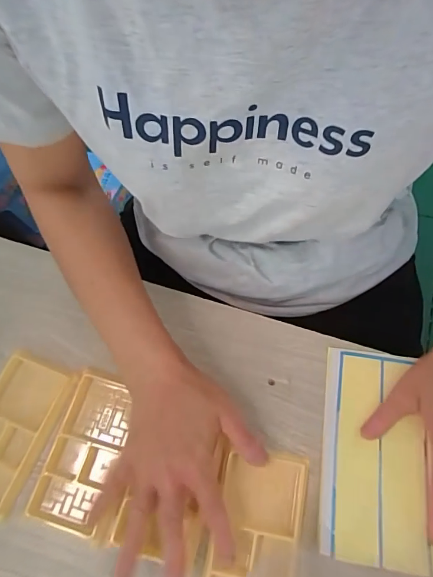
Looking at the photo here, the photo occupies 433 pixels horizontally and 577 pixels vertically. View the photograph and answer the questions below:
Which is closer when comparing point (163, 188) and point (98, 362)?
point (163, 188)

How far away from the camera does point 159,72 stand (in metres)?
0.188

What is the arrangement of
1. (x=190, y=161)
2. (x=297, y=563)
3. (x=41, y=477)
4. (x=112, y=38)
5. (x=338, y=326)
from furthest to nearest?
(x=338, y=326)
(x=41, y=477)
(x=297, y=563)
(x=190, y=161)
(x=112, y=38)

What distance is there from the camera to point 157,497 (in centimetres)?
34.3

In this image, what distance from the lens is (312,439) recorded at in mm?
369

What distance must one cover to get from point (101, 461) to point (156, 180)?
282mm

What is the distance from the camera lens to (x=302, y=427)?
37.5 cm

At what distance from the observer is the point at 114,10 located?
0.561 feet

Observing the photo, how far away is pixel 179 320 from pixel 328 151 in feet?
0.870

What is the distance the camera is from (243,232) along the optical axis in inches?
11.61

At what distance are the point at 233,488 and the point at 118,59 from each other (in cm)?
34.4

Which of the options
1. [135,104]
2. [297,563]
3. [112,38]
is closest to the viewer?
[112,38]

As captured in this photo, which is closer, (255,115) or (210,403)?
(255,115)

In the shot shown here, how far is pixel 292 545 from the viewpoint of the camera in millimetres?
337

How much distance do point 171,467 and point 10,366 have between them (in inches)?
8.33

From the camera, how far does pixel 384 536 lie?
335 millimetres

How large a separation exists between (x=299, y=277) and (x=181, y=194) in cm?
18.4

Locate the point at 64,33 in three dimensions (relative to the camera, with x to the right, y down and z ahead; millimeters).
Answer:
(-76, -130, 193)

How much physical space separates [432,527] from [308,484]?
0.351 ft

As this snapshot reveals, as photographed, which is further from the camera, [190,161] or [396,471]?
[396,471]

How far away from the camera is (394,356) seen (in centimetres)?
37.7

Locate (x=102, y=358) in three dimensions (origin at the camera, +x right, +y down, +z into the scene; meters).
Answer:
(-0.116, 0.070, 0.420)

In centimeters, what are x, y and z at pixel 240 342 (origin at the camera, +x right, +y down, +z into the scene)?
(2.7, 5.5, 41.2)
